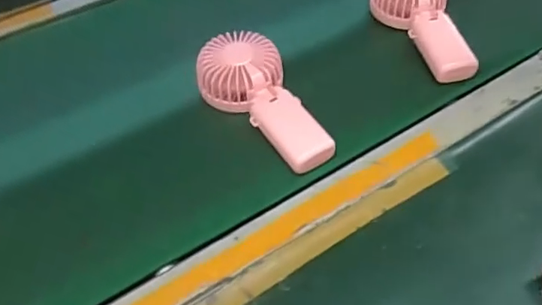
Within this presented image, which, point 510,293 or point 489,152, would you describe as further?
point 489,152

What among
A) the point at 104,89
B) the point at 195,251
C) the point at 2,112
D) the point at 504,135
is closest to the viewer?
the point at 195,251

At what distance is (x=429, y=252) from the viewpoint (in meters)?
0.41

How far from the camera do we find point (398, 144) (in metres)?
0.49

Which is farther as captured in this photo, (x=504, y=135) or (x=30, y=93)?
(x=30, y=93)

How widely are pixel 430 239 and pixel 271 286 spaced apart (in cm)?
13.4

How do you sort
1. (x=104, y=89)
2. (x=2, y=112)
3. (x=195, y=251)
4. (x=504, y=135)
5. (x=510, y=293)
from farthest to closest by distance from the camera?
1. (x=104, y=89)
2. (x=2, y=112)
3. (x=504, y=135)
4. (x=195, y=251)
5. (x=510, y=293)

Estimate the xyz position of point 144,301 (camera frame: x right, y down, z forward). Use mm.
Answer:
(-96, 113, 398)

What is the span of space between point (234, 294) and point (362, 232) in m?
0.12

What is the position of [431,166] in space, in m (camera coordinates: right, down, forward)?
(0.143, 0.012, 0.464)

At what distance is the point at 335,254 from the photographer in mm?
411

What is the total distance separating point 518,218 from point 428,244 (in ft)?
0.28

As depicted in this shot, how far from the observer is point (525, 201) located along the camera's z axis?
17.31 inches

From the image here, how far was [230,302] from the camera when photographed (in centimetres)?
39.1

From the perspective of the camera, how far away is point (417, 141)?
1.595 ft

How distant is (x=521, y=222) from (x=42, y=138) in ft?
1.62

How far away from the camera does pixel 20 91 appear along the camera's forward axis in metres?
0.59

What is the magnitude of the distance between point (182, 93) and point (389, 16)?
27.1 centimetres

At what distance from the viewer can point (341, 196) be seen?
45.2 centimetres

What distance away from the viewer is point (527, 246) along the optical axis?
0.41 m

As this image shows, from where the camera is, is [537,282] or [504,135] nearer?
[537,282]

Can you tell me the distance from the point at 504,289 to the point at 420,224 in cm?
7.9

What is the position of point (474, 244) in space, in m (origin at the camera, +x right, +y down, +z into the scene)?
(0.163, 0.074, 0.416)
